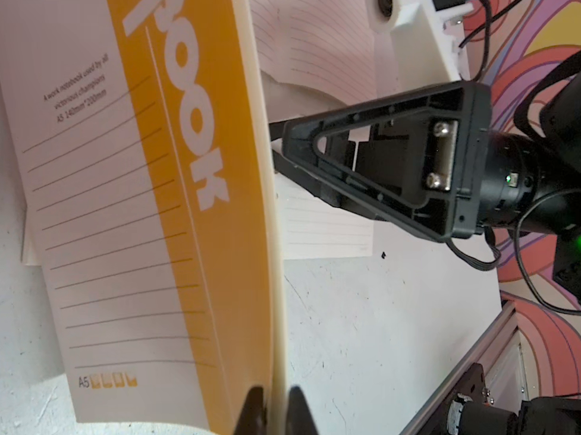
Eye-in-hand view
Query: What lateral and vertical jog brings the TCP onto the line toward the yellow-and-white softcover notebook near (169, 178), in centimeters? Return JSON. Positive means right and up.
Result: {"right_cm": -3, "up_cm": 4}
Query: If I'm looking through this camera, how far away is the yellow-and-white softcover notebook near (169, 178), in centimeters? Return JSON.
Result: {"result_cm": 11}
